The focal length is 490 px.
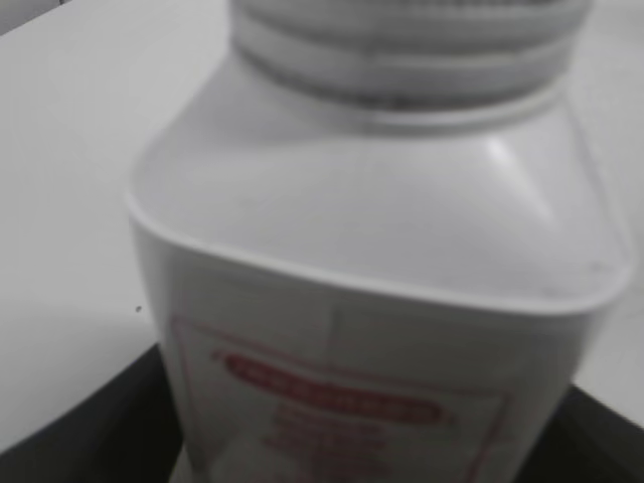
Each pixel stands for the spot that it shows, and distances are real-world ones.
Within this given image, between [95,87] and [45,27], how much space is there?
3.07 inches

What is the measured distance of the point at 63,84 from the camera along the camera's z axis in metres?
0.226

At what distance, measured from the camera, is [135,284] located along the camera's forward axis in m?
0.146

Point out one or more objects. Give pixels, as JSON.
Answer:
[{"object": "bottle", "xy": [372, 303]}]

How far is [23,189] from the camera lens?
17.2 centimetres

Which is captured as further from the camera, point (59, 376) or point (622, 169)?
point (622, 169)

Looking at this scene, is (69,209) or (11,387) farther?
(69,209)

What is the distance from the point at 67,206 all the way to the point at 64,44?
0.433ft

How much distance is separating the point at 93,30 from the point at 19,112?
8.5cm

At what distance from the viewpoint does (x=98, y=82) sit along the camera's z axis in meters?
0.229

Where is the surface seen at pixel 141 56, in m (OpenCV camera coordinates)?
(-0.091, -0.084, 0.250)

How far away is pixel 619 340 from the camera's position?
141 millimetres

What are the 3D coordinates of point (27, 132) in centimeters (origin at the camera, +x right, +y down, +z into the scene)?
(-11.6, -3.7, 19.7)

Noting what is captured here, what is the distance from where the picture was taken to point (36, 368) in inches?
4.86

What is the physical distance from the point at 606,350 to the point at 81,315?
5.70 inches

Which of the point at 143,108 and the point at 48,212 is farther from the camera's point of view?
the point at 143,108

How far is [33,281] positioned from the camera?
0.143 m

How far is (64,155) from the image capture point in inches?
7.38
